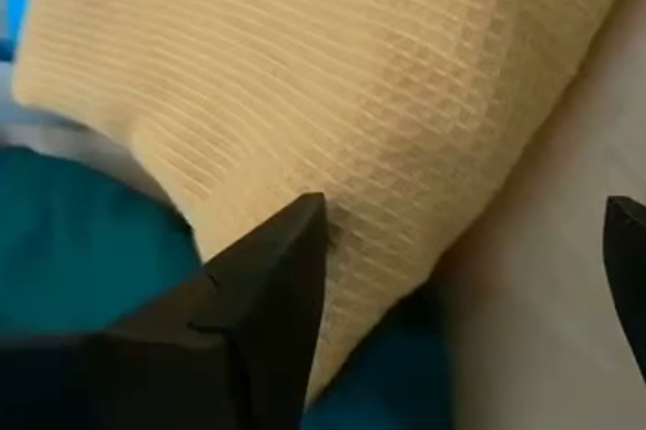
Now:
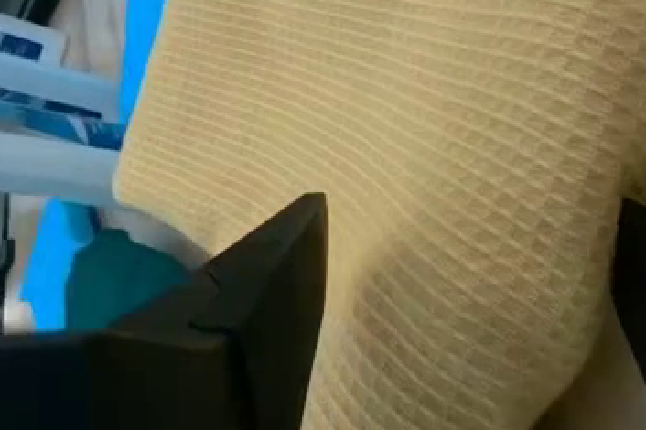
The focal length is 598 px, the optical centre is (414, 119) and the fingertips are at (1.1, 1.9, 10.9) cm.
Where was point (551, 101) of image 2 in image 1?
out of view
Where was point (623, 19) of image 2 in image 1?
out of view
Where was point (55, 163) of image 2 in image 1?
out of view
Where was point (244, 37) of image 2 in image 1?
out of view
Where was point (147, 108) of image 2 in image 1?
[42, 5]
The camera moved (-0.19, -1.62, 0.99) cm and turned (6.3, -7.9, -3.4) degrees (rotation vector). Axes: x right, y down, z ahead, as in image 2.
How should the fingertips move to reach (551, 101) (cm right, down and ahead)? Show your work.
Same point in image 1: out of view, so can't triangulate
Estimated depth ≈ 9.8 cm
Right of the camera = (x − centre x) × depth ÷ focal length = (551 − 414) × 9.8 ÷ 598 = 2.2 cm
Down from the camera = (y − centre y) × depth ÷ focal length = (101 − 119) × 9.8 ÷ 598 = -0.3 cm
From the fingertips = (right, down, depth) − fingertips = (2.2, -0.3, 9.8) − (1.1, 1.9, 10.9) = (1.1, -2.2, -1.1) cm
If I closed now, would that point be between the fingertips? no
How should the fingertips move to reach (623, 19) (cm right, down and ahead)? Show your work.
Same point in image 1: out of view, so can't triangulate
Estimated depth ≈ 9.3 cm
Right of the camera = (x − centre x) × depth ÷ focal length = (623 − 414) × 9.3 ÷ 598 = 3.3 cm
Down from the camera = (y − centre y) × depth ÷ focal length = (19 − 119) × 9.3 ÷ 598 = -1.6 cm
From the fingertips = (right, down, depth) − fingertips = (3.3, -1.6, 9.3) − (1.1, 1.9, 10.9) = (2.2, -3.5, -1.6) cm
If I closed now, would that point be between the fingertips? no
